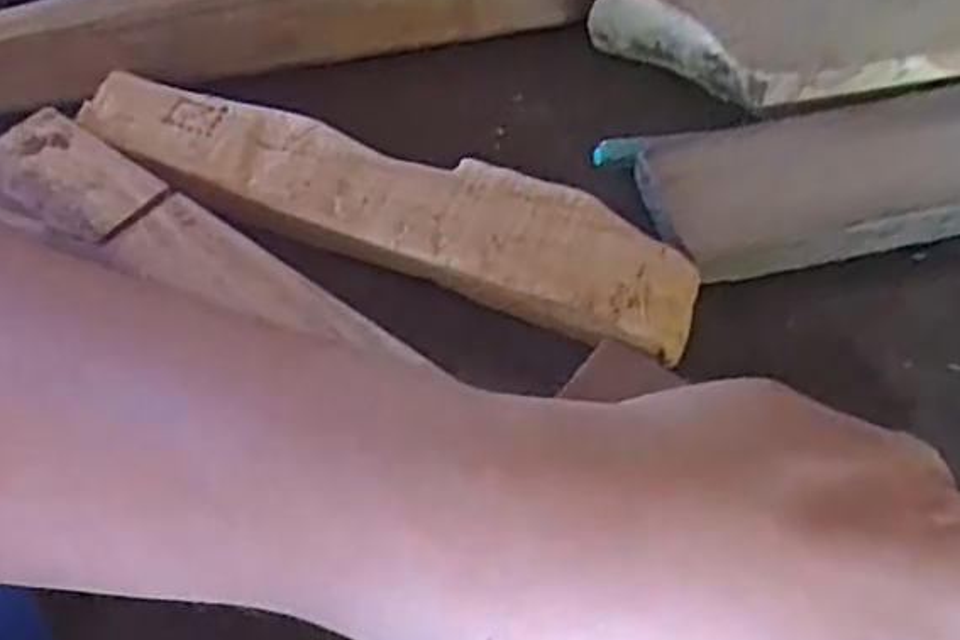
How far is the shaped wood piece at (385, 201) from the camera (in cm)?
31.3
